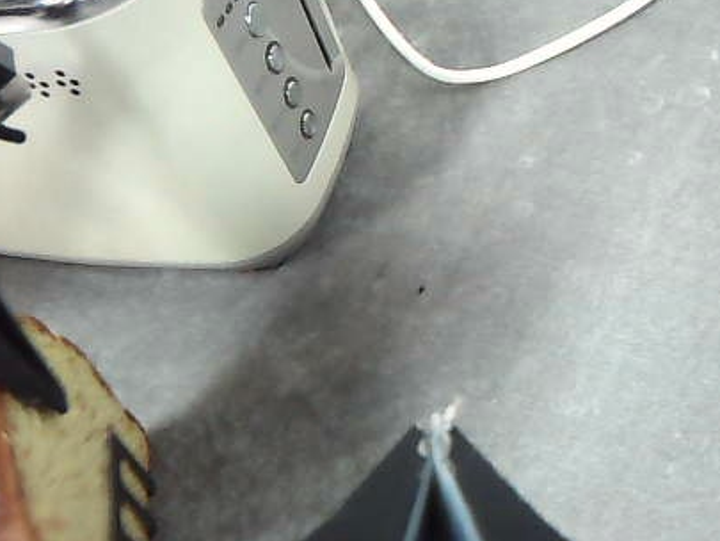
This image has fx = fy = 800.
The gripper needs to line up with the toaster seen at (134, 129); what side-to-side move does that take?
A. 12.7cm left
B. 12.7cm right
A
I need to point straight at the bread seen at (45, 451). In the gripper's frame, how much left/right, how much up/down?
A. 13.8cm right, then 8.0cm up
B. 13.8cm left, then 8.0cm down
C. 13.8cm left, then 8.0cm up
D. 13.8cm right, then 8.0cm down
B
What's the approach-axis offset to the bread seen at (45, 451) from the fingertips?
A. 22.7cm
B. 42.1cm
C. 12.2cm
C
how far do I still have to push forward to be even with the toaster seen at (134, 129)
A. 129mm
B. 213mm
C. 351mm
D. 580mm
B
